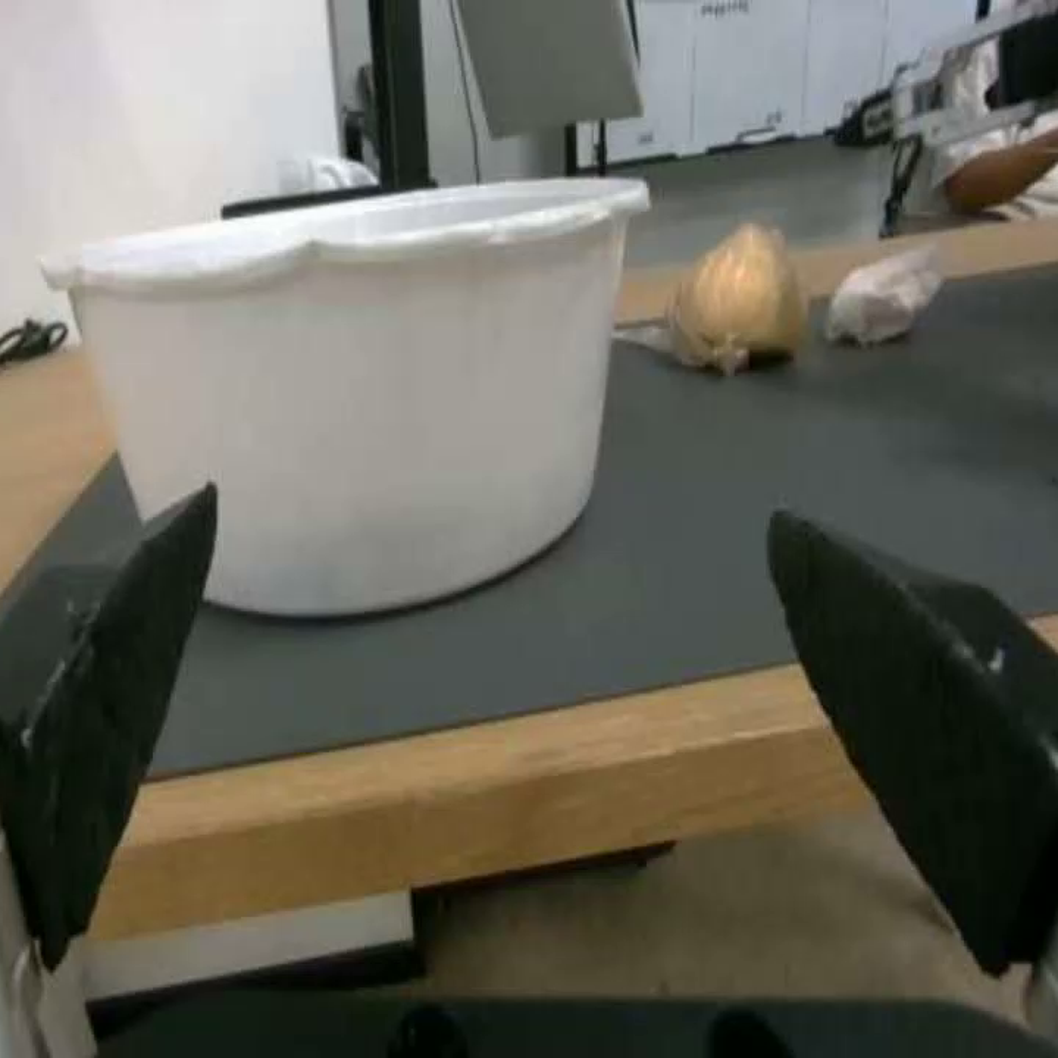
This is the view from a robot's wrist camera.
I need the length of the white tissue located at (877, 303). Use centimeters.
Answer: 7.3 cm
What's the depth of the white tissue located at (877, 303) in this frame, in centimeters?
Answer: 42.8 cm
